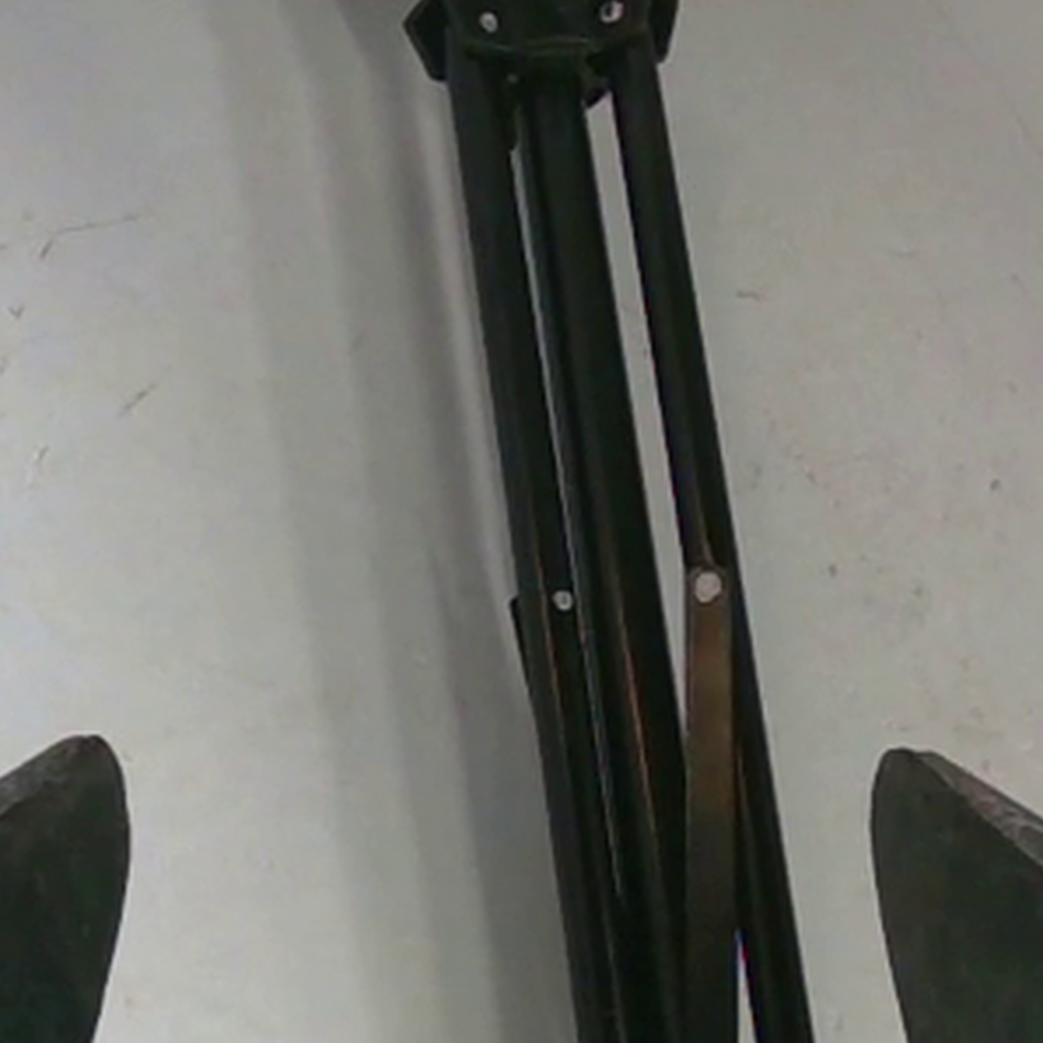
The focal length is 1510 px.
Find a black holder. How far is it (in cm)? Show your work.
Location: (544, 33)
Edge pixels: (516, 563), (734, 531)
Size in the image = √((734 - 516)² + (563 - 531)²) = 220 px
Actual size ≈ 5.1 cm
Distance = focal length · actual size / size in the image = 1510 · 5.1 / 220 = 35.0 cm
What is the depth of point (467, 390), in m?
0.403
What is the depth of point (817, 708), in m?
0.400
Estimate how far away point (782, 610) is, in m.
0.405
